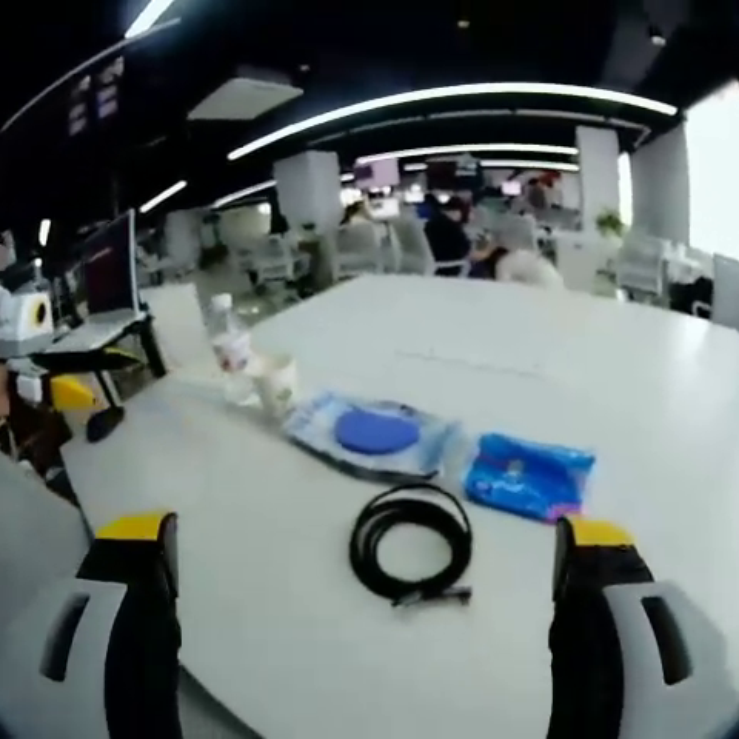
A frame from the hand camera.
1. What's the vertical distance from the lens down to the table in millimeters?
267 mm.
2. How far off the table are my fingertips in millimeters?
155 mm.
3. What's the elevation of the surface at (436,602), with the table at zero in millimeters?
0 mm.
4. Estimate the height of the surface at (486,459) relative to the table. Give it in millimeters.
25 mm.
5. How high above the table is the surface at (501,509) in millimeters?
0 mm.
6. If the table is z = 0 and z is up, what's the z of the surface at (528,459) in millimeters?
27 mm.
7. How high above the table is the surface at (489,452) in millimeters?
33 mm.
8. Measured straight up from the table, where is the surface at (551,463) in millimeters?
28 mm.
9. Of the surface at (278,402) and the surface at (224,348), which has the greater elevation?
The surface at (224,348).
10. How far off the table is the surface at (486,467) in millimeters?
18 mm.
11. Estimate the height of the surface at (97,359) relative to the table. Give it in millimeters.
184 mm.
